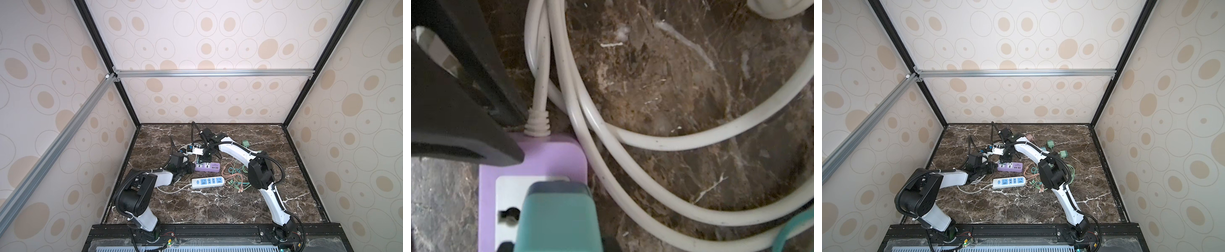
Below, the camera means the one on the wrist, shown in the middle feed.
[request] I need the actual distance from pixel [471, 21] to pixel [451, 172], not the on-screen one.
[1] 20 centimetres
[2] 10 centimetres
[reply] [2]
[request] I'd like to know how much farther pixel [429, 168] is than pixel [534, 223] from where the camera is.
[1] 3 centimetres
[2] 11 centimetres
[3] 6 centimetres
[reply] [3]
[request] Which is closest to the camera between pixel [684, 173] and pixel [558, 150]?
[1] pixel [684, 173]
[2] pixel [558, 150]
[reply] [2]
